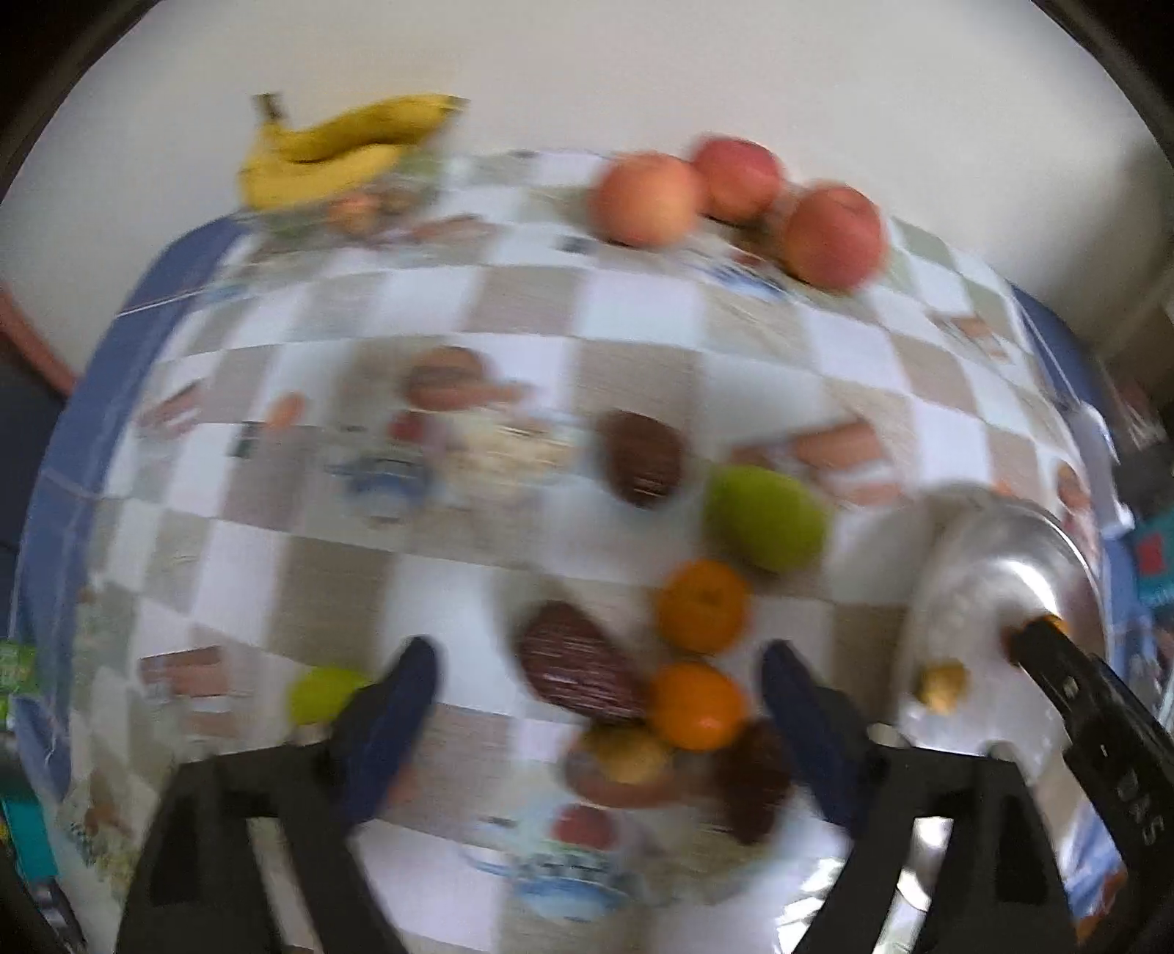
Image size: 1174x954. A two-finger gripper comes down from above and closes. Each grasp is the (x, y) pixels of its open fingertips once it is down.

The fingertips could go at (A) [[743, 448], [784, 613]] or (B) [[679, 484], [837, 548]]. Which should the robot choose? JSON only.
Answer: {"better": "A", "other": "blocked"}

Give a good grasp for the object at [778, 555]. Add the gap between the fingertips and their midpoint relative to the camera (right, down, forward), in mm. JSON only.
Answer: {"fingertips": [[719, 448], [801, 607]], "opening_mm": 81, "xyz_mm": [73, 4, 189]}

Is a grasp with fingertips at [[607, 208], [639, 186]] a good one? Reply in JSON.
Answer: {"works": false, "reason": "too_narrow"}

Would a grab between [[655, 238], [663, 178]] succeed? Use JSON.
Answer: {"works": true}

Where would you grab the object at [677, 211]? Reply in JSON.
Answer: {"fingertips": [[578, 196], [710, 216]]}

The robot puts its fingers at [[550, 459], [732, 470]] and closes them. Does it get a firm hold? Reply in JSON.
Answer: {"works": false, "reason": "blocked"}

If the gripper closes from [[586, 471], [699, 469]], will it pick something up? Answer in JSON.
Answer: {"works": true}

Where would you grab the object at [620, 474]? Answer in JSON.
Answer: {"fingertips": [[580, 467], [704, 469]]}

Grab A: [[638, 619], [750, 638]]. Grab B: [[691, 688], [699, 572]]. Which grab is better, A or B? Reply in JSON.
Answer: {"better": "A", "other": "blocked"}

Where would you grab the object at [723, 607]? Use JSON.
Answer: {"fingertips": [[624, 605], [767, 618]]}

